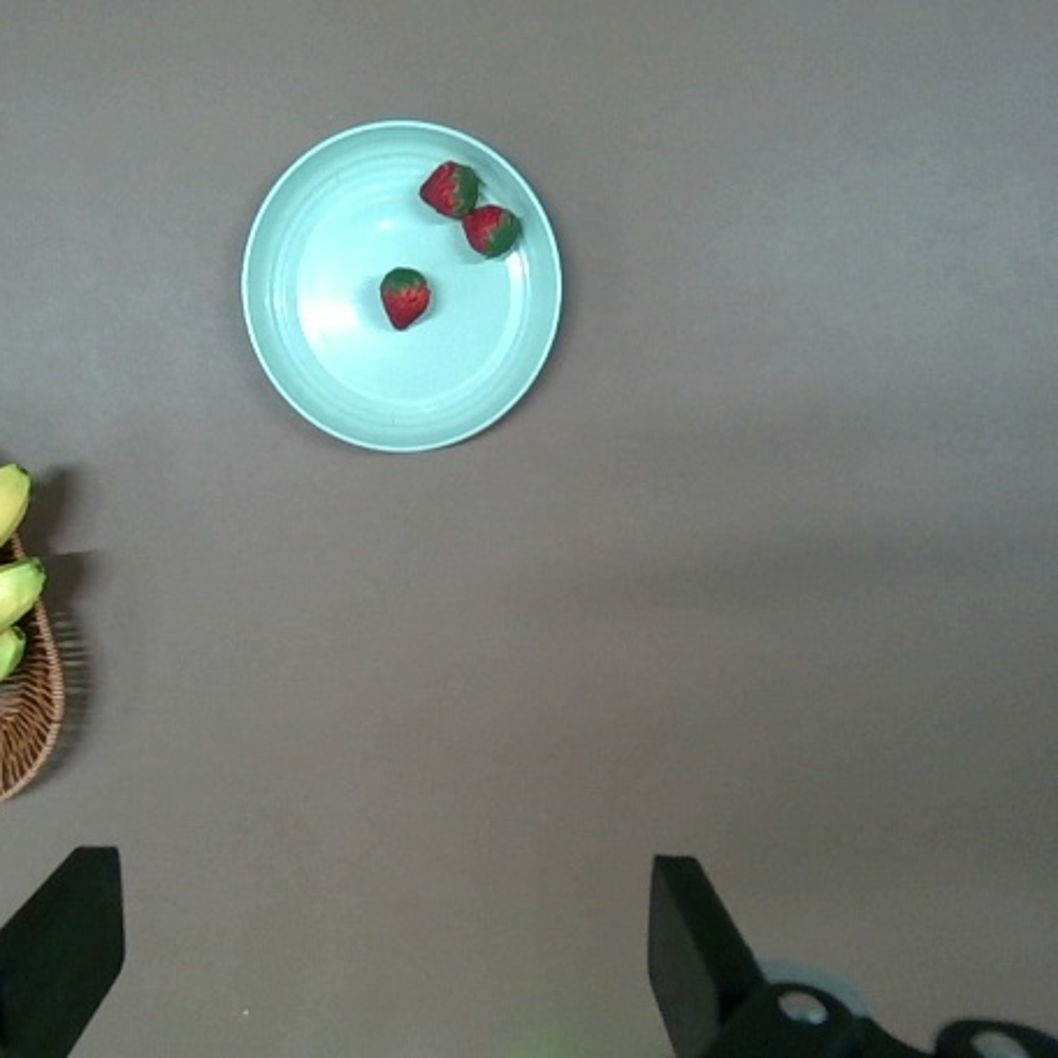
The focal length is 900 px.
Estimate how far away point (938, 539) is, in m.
0.618
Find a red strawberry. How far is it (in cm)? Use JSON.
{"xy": [402, 288], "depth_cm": 55.0}
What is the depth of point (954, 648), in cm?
63.5
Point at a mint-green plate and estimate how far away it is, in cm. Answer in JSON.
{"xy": [346, 219], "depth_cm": 56.9}
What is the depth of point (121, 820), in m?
0.657
